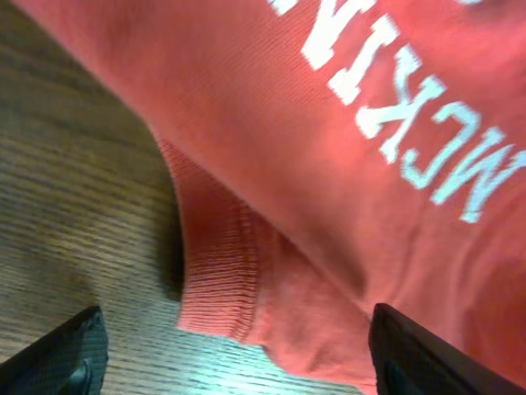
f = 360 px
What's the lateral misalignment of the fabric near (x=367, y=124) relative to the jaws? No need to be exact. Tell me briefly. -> That's 41 millimeters right.
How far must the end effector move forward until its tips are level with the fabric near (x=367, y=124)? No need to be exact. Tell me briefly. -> 42 millimeters in the pointing direction.
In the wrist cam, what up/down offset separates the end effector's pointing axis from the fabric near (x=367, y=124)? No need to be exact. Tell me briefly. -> Jog 43 millimeters up.
